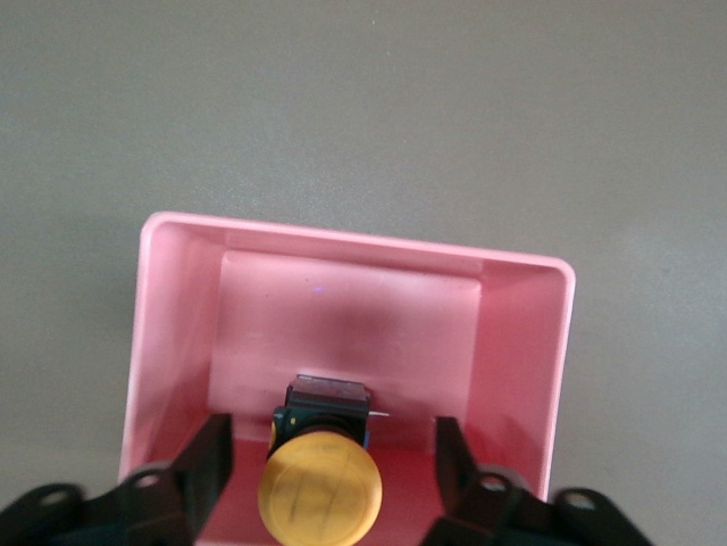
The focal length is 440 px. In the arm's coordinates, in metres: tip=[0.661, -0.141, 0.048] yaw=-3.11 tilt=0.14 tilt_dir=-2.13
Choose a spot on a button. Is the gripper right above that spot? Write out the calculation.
Button: pixel (320, 493)
Going straight down, the gripper lands at: (337, 435)
Offset right in the image ≈ -0.006 m
Offset up in the image ≈ -0.007 m
Image right, in the arm's axes = (cos(yaw), sin(yaw)) = (cos(-3.11), sin(-3.11)) = (-1.000, -0.032)
Image up, in the arm's axes = (-sin(yaw), cos(yaw)) = (0.032, -1.000)
Move = offset right × image right + offset up × image up = -0.006 × (-1.000, -0.032) + (-0.007) × (0.032, -1.000) = (0.006, 0.007) m
Target = tip + move = (0.661, -0.141) + (0.006, 0.007) = (0.667, -0.134) m
Distance to move = √(0.006² + 0.007²) = 0.009 m
Lined up (within 0.02 m)? 0.009 < 0.02, so yes
